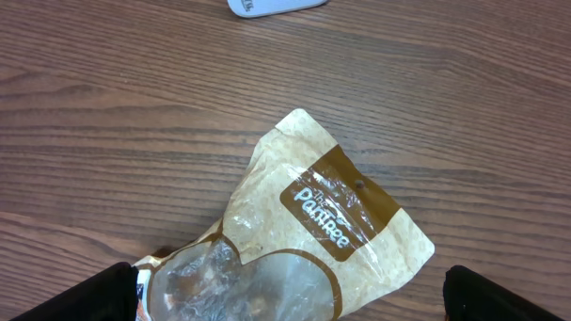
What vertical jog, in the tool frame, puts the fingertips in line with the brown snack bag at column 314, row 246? 7.4 centimetres down
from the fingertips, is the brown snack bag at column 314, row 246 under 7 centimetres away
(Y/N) N
